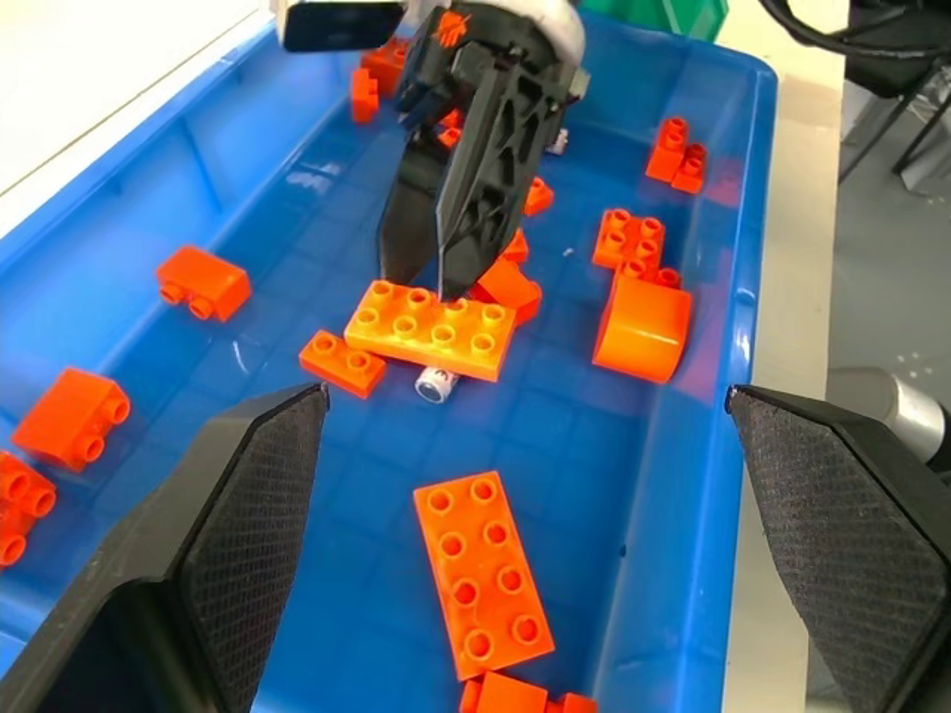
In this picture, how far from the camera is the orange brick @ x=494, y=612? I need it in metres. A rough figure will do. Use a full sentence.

The depth of the orange brick @ x=494, y=612 is 0.18 m.

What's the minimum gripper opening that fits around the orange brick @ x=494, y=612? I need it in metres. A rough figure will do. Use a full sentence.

In reality, the orange brick @ x=494, y=612 is 0.03 m wide.

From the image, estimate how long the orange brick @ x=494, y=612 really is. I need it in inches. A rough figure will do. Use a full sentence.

The maximum extent of the orange brick @ x=494, y=612 is roughly 2 in.

